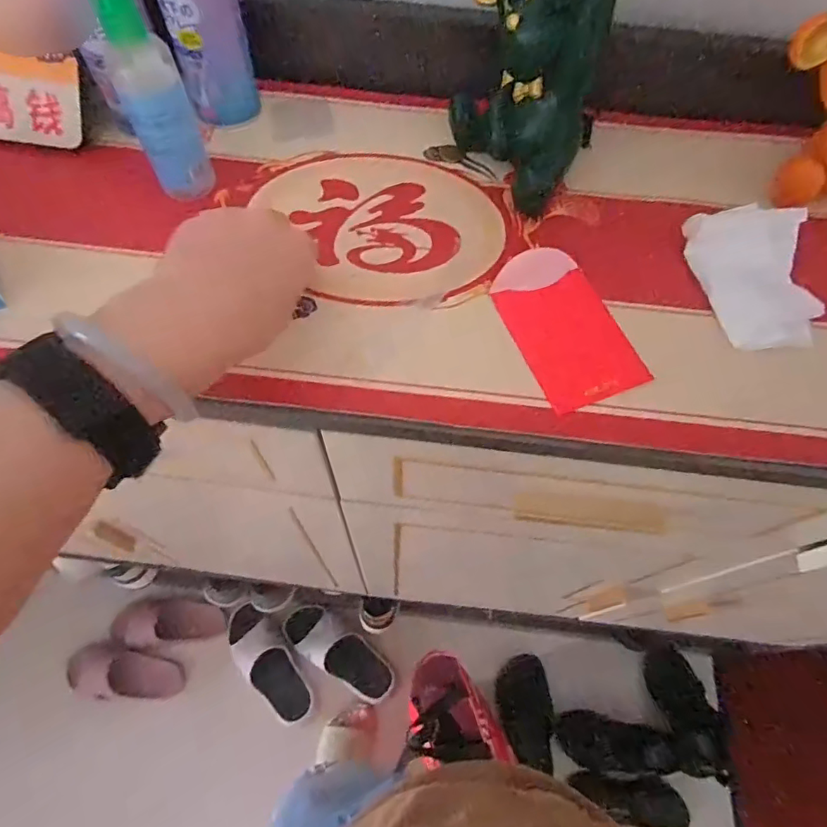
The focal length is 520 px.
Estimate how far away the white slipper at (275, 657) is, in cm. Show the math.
Edge pixels: (240, 606), (297, 722)
Actual size parallel to the image plane ≈ 28.4 cm
Size in pixels = √((297 − 240)² + (722 − 606)²) = 129 px
Distance from the camera = focal length × actual size ÷ size in pixels = 520 × 28.4 ÷ 129 = 114.5 cm
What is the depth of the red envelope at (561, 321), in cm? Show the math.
Edge pixels: (513, 257), (607, 398)
Actual size parallel to the image plane ≈ 11.1 cm
Size in pixels = √((607 − 513)² + (398 − 257)²) = 169 px
Distance from the camera = focal length × actual size ÷ size in pixels = 520 × 11.1 ÷ 169 = 34.2 cm
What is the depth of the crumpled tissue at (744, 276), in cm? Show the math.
Edge pixels: (752, 203), (752, 350)
Actual size parallel to the image plane ≈ 9.6 cm
Size in pixels = 350 − 203 = 147 px
Distance from the camera = focal length × actual size ÷ size in pixels = 520 × 9.6 ÷ 147 = 34.0 cm
